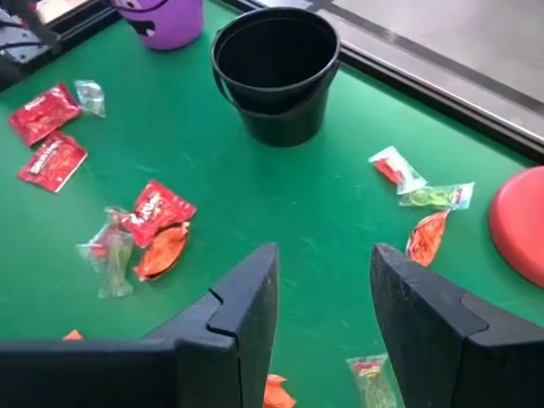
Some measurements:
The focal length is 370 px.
Moving straight along its axis, the tool tip reaches the level of the candy packet near 389,162 after 351 millimeters.
The off-center distance of the candy packet near 389,162 from the gripper centerline is 100 millimeters to the right.
